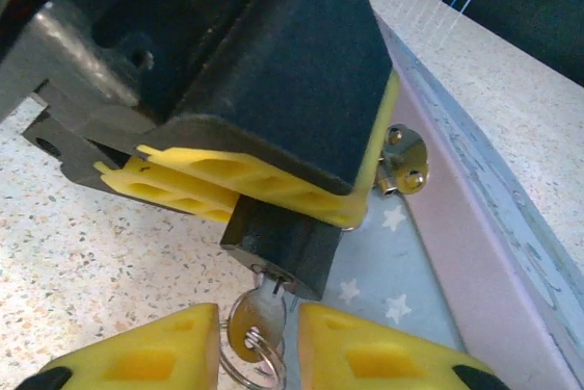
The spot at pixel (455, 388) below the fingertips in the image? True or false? true
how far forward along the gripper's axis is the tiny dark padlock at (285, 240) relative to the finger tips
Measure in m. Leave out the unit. 0.010
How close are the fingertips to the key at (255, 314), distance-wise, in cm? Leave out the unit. 0.4
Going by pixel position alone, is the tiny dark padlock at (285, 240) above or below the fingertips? above
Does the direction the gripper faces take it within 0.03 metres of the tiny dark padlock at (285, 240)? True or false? true
